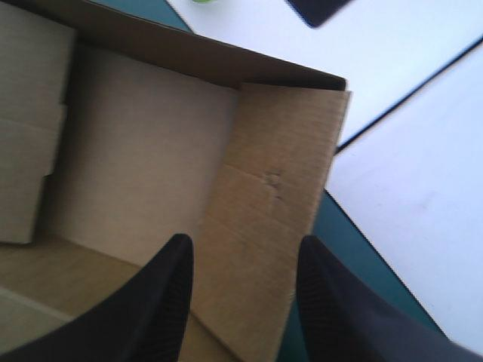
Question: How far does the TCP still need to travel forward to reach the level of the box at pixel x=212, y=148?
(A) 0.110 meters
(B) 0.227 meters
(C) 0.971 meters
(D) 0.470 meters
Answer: B

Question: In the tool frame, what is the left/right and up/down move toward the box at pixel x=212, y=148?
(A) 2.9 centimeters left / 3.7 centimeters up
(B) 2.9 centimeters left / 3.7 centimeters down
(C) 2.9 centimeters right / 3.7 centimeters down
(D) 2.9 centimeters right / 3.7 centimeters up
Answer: B

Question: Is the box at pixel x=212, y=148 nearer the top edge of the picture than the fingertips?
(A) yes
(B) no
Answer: A

